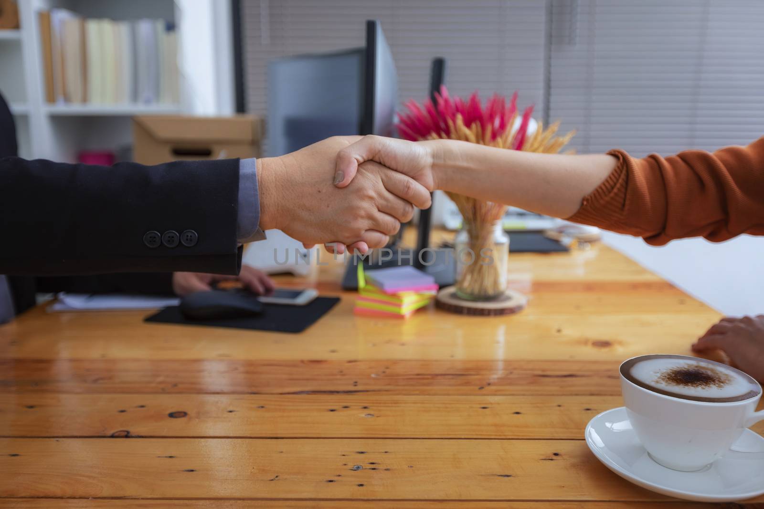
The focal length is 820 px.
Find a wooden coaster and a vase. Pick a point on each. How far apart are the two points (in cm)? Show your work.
Wooden coaster: at (481, 306), depth ≈ 118.3 cm
Vase: at (481, 261), depth ≈ 120.8 cm
Difference across the image ≈ 6.5 cm
Depth difference = 120.8 - 118.3 = 2.5 cm
Distance = √(difference across the image² + depth difference²) = √(6.5² + 2.5²) = 7.0 cm
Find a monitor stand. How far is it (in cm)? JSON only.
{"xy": [429, 265], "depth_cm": 145.0}
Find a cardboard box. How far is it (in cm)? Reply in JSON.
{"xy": [196, 138], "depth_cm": 187.8}
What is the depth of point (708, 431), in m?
0.752
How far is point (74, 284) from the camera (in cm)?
128.6
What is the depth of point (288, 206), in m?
1.053
